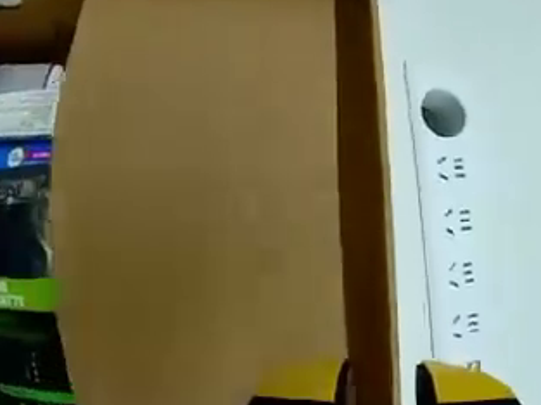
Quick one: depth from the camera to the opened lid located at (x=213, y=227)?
About 0.172 meters from the camera.
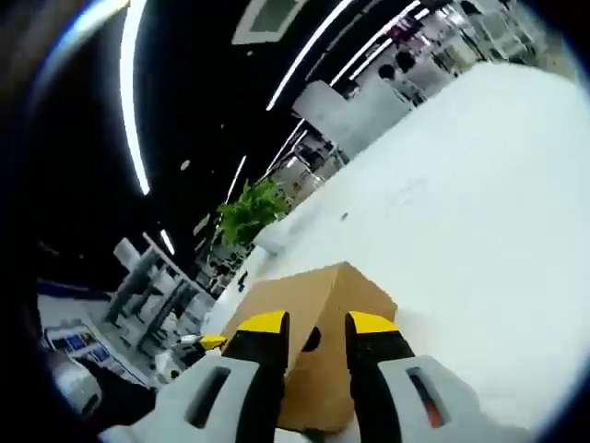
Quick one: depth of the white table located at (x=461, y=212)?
About 0.182 meters from the camera.
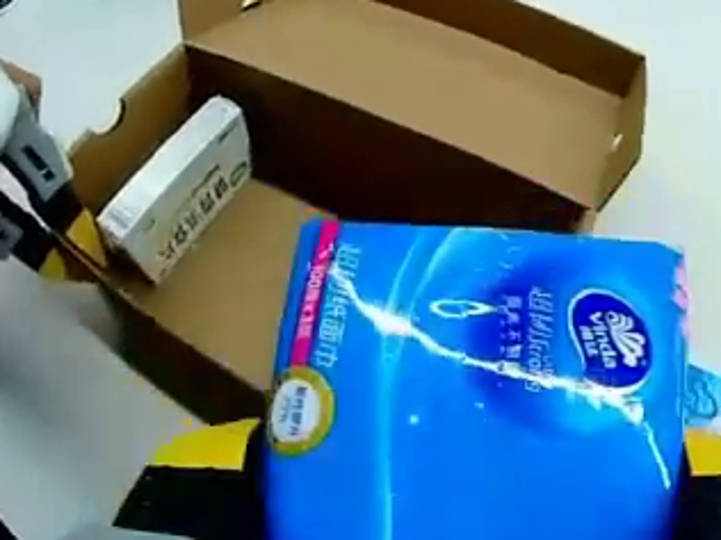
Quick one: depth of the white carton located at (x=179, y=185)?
About 0.281 meters from the camera.
